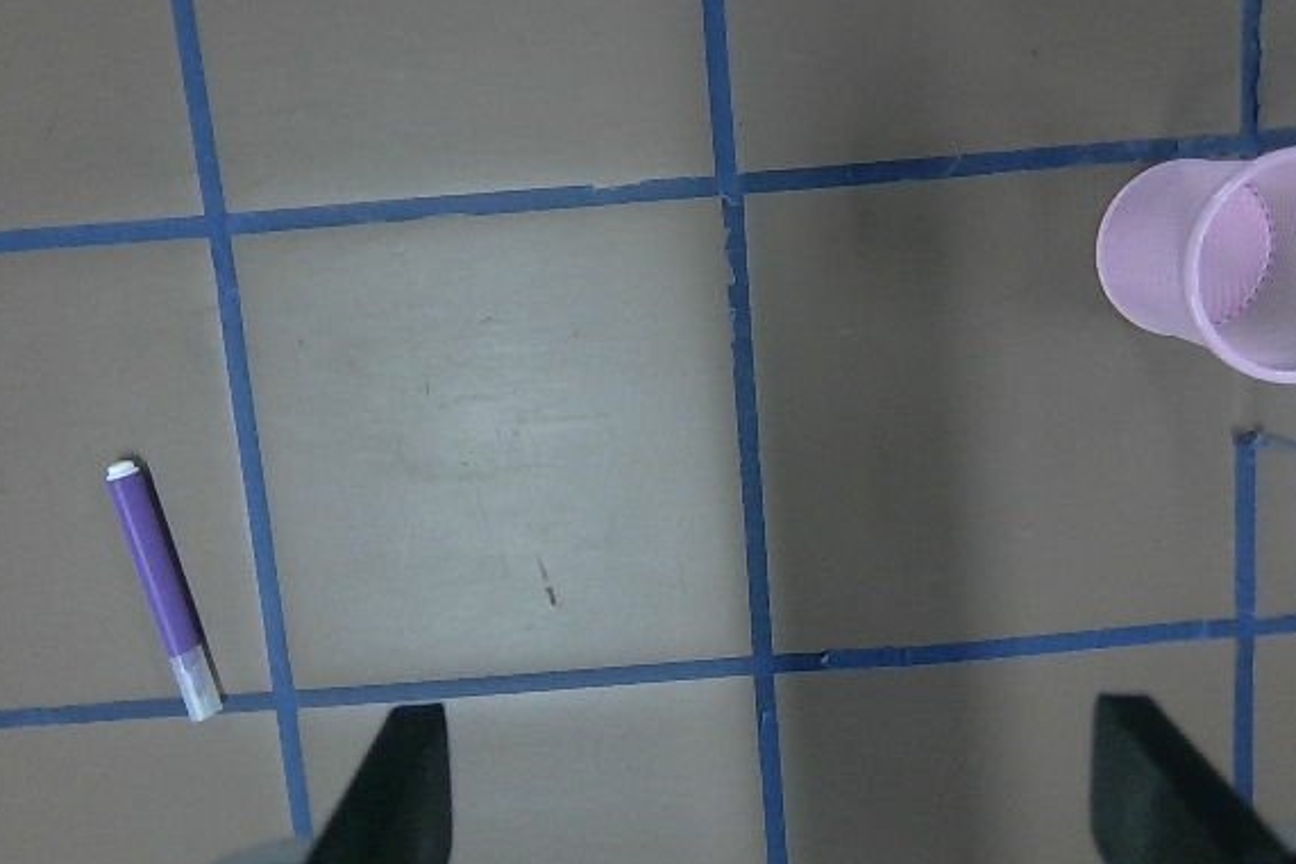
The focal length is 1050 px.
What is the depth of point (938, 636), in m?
0.524
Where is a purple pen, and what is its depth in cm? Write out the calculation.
Pixel: (144, 527)
Endpoints: (120, 460), (210, 715)
Size in pixels = √((210 - 120)² + (715 - 460)²) = 270 px
True size ≈ 13.4 cm
Depth = focal length · true size / size in pixels = 1050 · 13.4 / 270 = 52.1 cm
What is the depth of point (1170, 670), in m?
0.527
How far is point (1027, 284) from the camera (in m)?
0.496
